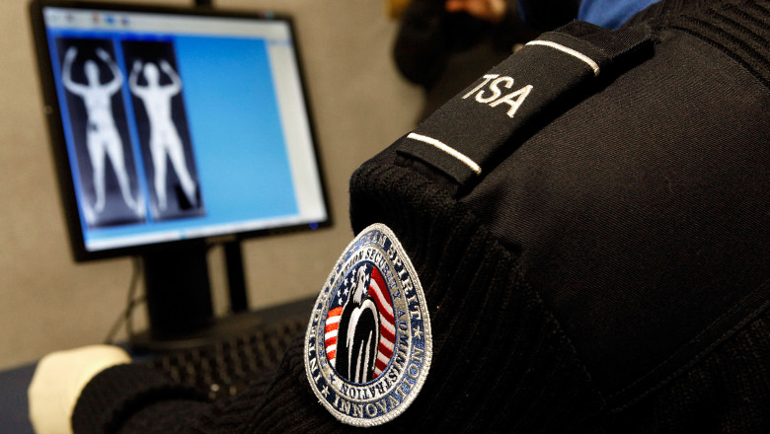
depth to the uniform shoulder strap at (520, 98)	41 centimeters
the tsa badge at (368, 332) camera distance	42 centimeters
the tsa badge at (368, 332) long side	9 centimeters
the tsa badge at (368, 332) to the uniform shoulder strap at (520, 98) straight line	13 centimeters
